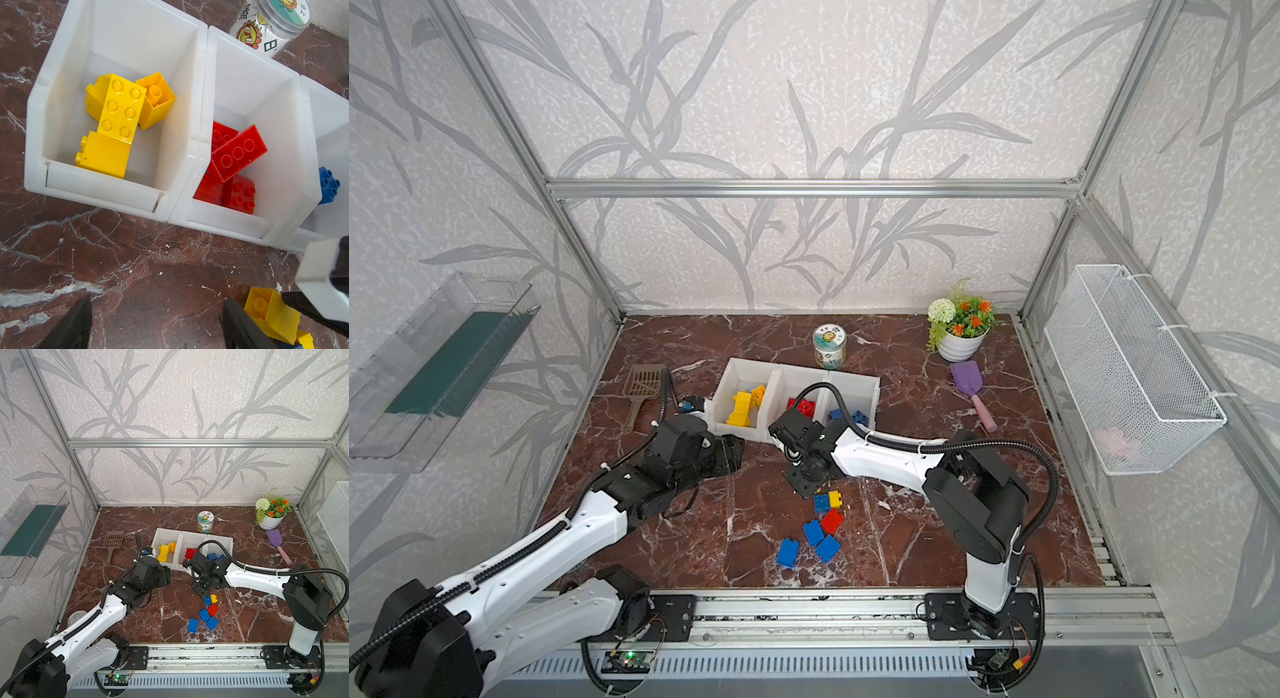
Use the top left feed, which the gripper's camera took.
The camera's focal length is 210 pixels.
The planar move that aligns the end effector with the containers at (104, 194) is 42 mm left and 5 mm up.
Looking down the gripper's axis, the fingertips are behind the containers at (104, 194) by 92 mm.
